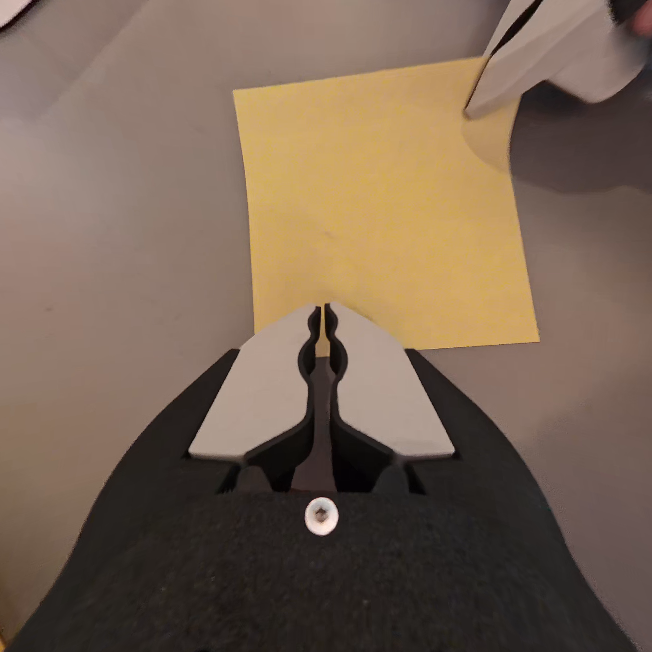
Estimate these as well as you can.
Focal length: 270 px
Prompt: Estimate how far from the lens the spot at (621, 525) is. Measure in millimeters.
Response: 133

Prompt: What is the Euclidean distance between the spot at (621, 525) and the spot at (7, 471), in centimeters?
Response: 32.5

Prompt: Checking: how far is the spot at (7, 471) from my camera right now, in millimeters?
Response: 155

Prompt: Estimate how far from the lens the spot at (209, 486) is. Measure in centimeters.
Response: 5.7

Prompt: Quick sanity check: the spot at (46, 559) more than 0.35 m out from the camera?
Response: no

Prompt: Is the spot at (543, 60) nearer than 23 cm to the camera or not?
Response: yes

